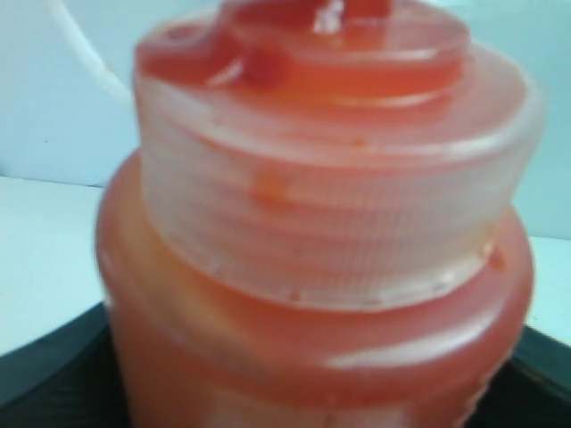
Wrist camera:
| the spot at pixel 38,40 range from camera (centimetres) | 50 |
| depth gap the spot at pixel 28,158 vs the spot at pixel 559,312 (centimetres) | 21 |
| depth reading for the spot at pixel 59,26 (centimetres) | 49 |
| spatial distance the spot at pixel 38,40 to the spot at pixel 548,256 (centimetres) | 61 |
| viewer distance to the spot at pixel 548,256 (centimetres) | 48 |
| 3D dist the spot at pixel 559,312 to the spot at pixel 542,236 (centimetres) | 13 |
